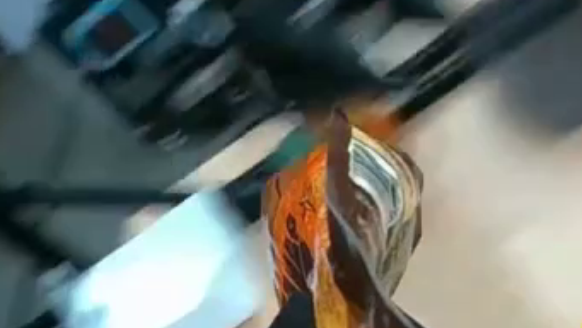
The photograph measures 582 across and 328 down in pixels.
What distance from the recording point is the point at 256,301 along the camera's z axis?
0.557 metres

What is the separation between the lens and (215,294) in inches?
20.46

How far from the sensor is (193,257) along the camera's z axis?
633mm

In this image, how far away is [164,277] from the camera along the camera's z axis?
0.625 metres

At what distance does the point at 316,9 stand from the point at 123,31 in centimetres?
245.4

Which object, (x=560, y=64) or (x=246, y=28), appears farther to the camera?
(x=560, y=64)

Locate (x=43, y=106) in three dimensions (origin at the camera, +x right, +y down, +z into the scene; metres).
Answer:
(-1.951, -0.443, 4.380)

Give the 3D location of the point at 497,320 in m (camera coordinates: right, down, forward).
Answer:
(0.153, 0.116, 0.403)

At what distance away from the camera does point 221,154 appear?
0.807 m

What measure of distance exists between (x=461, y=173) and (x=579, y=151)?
0.100 meters

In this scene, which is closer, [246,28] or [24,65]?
[246,28]

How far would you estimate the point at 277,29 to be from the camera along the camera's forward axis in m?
0.254

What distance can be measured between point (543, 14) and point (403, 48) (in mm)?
177

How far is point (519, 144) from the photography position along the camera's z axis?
0.506 metres

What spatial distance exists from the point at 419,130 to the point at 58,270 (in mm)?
443

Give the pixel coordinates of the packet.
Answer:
(331, 291)

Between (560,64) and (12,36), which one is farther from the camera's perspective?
(12,36)

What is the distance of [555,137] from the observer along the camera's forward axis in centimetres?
48.8
